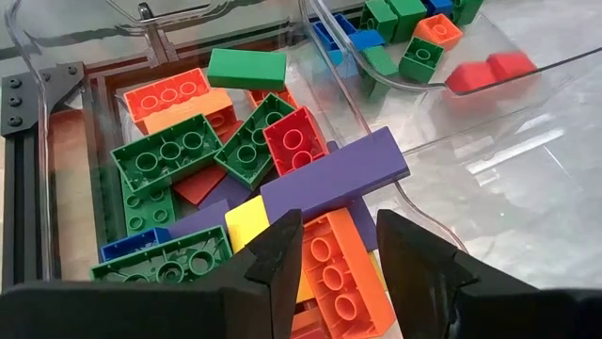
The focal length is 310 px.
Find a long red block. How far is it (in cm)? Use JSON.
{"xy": [293, 136], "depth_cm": 19.0}
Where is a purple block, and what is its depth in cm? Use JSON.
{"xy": [318, 188], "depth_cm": 15.4}
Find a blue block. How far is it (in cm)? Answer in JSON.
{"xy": [153, 236], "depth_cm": 18.2}
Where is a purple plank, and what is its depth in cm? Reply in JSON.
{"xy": [358, 208], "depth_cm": 18.6}
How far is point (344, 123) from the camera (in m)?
0.273
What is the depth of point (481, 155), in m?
0.266
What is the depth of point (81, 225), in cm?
21.9
